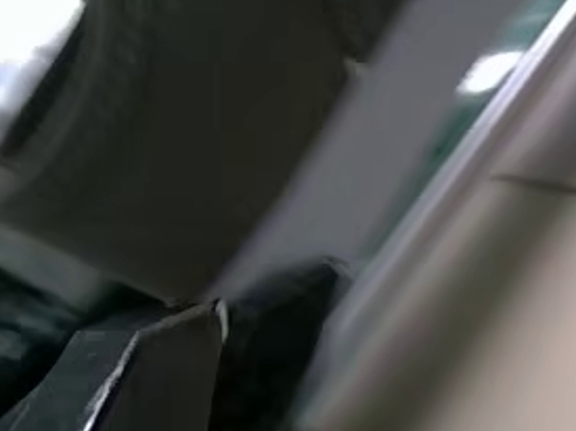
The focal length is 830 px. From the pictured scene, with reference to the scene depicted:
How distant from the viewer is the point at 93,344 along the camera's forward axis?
0.08 m

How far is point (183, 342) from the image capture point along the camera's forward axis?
0.304 ft

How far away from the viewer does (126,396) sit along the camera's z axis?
0.07 m

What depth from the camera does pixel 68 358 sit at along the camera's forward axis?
0.08 metres

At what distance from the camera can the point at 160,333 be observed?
0.09m
